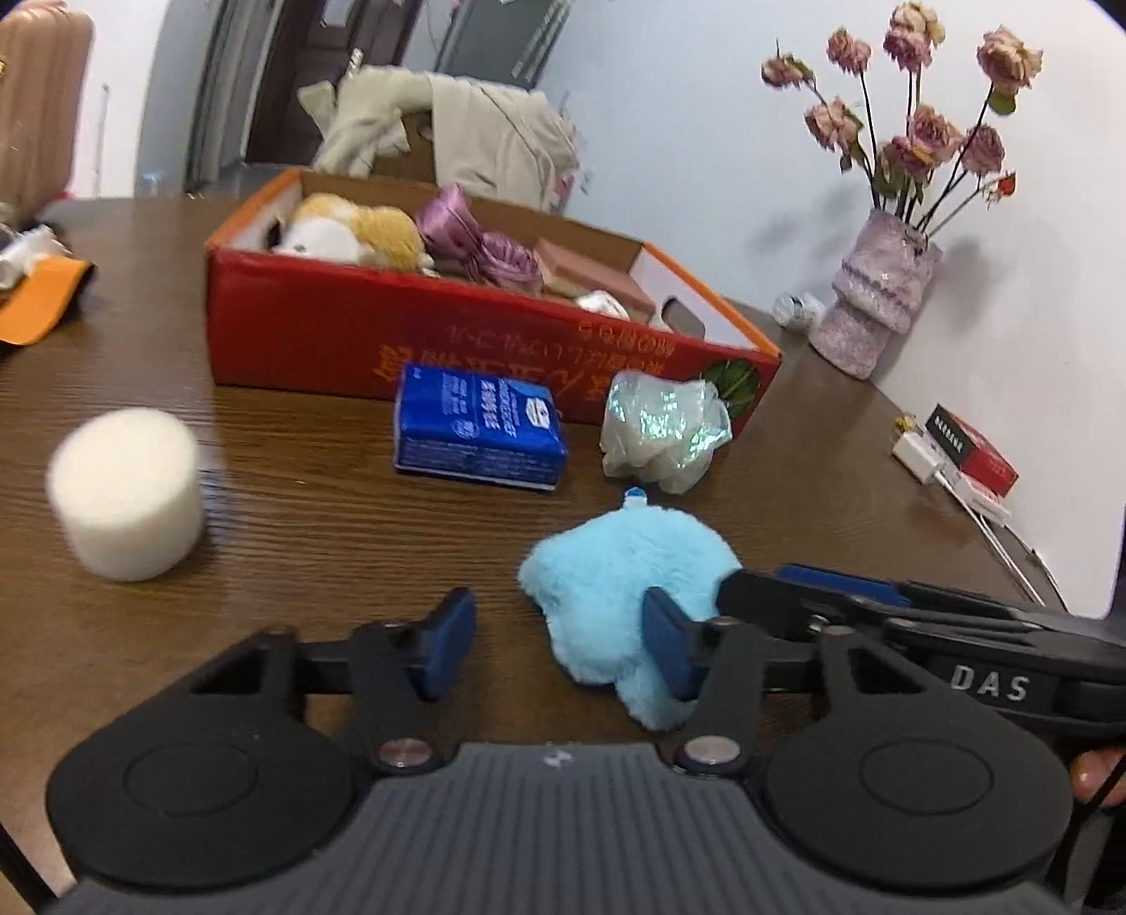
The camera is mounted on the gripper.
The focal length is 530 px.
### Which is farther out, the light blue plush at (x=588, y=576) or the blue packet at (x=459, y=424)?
The blue packet.

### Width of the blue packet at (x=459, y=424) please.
7.3cm.

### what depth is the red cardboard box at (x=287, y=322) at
20.9cm.

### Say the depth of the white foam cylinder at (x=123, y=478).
12.5cm.

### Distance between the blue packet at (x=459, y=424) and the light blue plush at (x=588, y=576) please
8.9cm.

